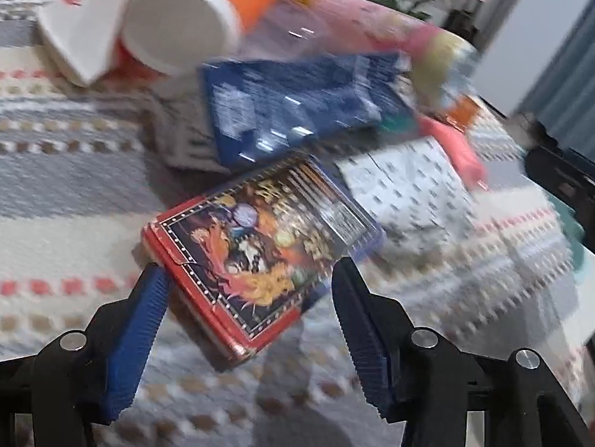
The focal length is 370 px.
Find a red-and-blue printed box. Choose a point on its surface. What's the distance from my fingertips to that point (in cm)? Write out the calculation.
Where the fingertips would meet: pixel (252, 273), depth ≈ 13.1 cm
Red-and-blue printed box: pixel (259, 242), depth ≈ 14.1 cm
Ahead = object depth - fingertip depth = 14.1 - 13.1 = 1.0 cm
Right of the fingertips ≈ 0.3 cm
Down from the fingertips ≈ -1.0 cm
Total distance = sqrt(ahead^2 + right^2 + down^2) = sqrt(1.0^2 + 0.3^2 + (-1.0)^2) = 1.4 cm
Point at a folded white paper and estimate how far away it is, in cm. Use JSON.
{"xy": [80, 33], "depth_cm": 18.7}
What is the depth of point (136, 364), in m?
0.082
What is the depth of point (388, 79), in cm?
19.5
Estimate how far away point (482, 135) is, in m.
0.315
